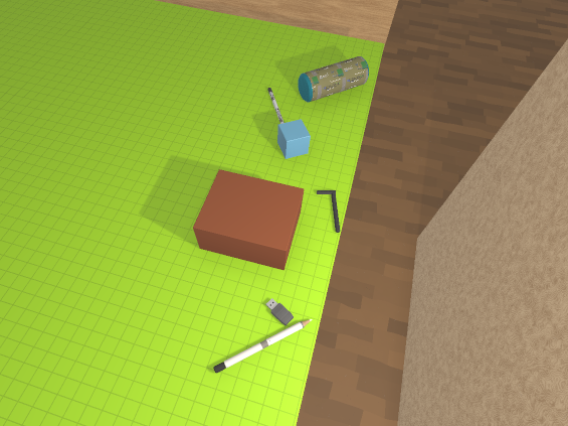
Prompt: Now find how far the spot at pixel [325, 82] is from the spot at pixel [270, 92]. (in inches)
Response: 4.3

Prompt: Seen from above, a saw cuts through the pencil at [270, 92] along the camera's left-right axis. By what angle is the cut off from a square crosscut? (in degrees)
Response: 19

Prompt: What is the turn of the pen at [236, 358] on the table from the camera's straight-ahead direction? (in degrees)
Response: 57

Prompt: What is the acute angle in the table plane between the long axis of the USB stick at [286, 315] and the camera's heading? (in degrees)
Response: 51

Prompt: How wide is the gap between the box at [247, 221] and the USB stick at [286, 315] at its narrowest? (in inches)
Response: 1.9

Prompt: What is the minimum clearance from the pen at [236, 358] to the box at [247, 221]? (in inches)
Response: 3.1

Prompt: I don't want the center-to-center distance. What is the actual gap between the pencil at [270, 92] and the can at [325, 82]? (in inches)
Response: 2.0

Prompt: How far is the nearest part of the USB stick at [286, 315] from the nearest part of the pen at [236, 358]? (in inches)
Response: 0.2

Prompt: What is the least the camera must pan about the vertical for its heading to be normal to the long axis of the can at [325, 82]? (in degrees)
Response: 27

